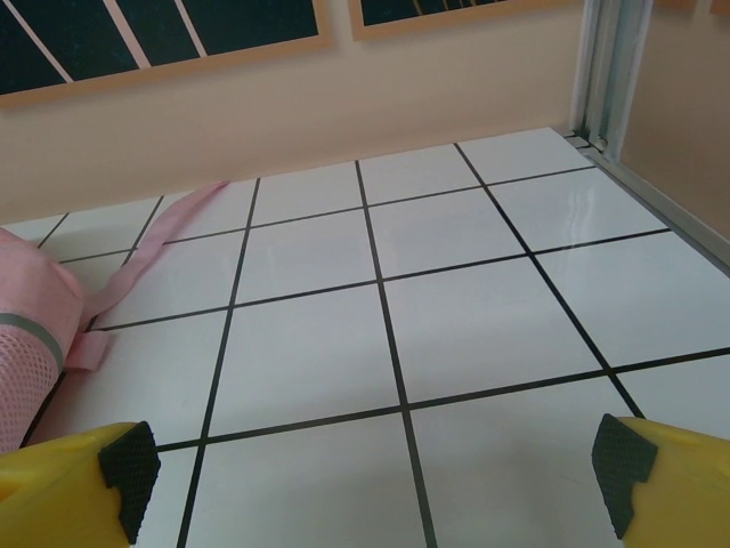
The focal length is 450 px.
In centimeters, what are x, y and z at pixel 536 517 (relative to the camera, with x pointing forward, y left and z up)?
(17.2, -6.6, -9.2)

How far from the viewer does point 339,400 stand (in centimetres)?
22.9

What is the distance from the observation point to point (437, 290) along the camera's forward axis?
284 mm

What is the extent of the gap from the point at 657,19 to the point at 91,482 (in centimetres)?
49.9

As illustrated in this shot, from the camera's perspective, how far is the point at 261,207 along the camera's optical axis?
407 mm

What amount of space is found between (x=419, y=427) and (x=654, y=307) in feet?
0.486

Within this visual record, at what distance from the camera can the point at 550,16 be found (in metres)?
0.426

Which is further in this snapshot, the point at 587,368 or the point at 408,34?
the point at 408,34

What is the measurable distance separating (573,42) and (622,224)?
0.237 meters

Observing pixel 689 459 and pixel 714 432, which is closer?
pixel 689 459

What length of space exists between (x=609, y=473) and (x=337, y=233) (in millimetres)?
285

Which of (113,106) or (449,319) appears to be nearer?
(449,319)

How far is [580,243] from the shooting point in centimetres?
29.9

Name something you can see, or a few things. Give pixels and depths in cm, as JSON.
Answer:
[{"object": "backpack", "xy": [29, 343], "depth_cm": 22.0}, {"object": "strap", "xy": [156, 244], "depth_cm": 38.0}]

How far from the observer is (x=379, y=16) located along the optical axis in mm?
412

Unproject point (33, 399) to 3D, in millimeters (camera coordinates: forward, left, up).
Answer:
(217, 161, -58)

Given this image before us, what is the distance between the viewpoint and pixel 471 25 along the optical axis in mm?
424

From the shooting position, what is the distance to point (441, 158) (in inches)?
16.98
